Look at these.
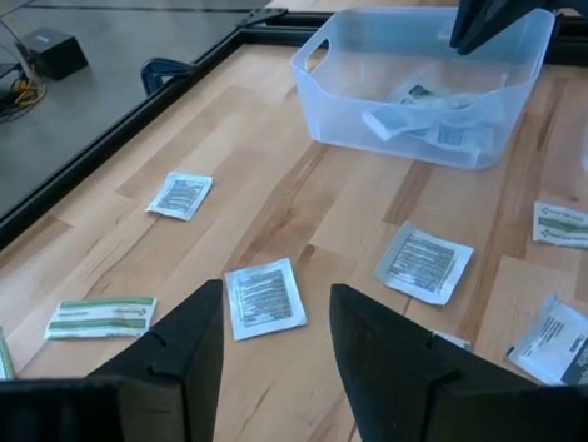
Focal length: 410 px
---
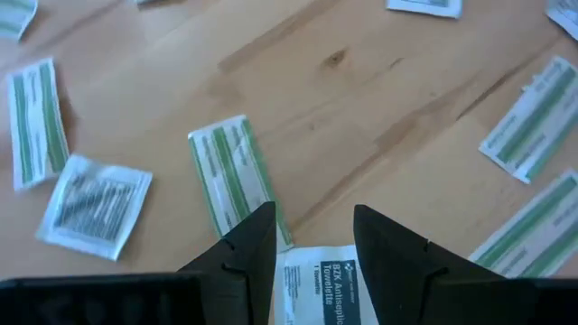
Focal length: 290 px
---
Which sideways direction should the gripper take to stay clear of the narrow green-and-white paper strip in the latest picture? right
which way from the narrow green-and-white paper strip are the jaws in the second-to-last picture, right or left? right
